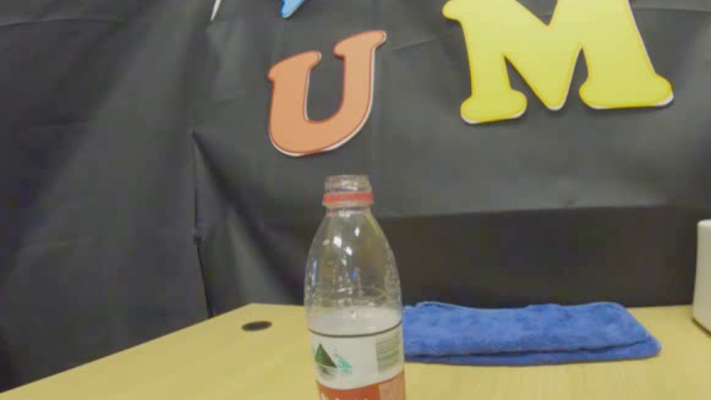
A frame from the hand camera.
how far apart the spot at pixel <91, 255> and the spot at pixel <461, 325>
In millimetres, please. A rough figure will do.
906 millimeters
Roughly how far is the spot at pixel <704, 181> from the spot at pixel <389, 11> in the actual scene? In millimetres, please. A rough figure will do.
714 millimeters
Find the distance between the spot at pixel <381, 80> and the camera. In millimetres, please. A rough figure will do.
823 millimeters
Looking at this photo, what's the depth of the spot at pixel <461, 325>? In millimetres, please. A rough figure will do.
546 millimeters
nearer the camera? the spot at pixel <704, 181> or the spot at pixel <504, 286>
the spot at pixel <704, 181>
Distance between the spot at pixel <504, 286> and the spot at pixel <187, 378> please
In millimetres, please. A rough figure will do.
560 millimeters
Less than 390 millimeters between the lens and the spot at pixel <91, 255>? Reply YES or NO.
NO
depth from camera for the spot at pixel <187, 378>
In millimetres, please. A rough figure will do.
489 millimeters
